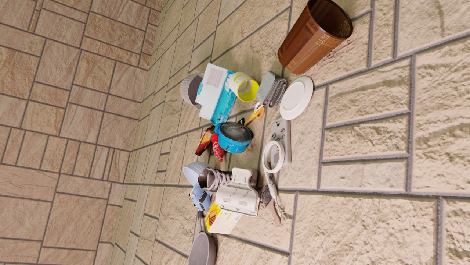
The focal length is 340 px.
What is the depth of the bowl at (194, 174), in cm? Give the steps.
Opposite edges: (209, 165), (209, 195)
Actual size parallel to the image plane ≈ 11.7 cm
Size in the image = 195 − 165 = 30 px
Distance = focal length × actual size / size in the image = 340 × 11.7 / 30 = 132.6 cm
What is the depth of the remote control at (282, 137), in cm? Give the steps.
Opposite edges: (282, 117), (282, 166)
Actual size parallel to the image plane ≈ 14.0 cm
Size in the image = 166 − 117 = 49 px
Distance = focal length × actual size / size in the image = 340 × 14.0 / 49 = 97.1 cm
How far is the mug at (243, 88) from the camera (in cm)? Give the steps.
Opposite edges: (228, 78), (256, 97)
Actual size parallel to the image plane ≈ 11.7 cm
Size in the image = √((256 − 228)² + (97 − 78)²) = 34 px
Distance = focal length × actual size / size in the image = 340 × 11.7 / 34 = 117.0 cm
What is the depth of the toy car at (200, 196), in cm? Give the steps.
Opposite edges: (191, 191), (210, 205)
Actual size parallel to the image plane ≈ 8.8 cm
Size in the image = √((210 − 191)² + (205 − 191)²) = 24 px
Distance = focal length × actual size / size in the image = 340 × 8.8 / 24 = 124.7 cm
